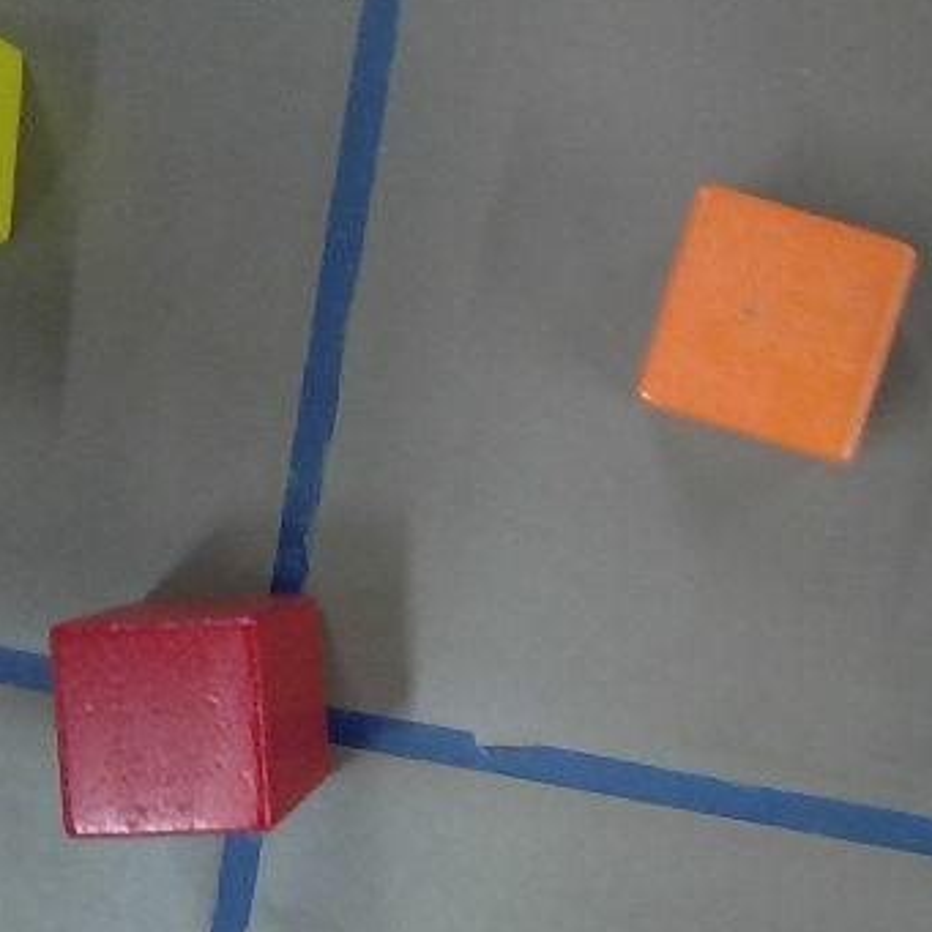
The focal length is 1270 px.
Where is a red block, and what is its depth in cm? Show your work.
Location: (189, 701)
Edges: (57, 725), (325, 709)
Size in pixels = sqrt((325 - 57)**2 + (725 - 709)**2) = 268 px
True size ~ 6.4 cm
Distance from the camera = focal length * true size / size in pixels = 1270 * 6.4 / 268 = 30.3 cm
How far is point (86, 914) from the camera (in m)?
0.343
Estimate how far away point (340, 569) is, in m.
0.332
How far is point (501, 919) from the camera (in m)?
0.337
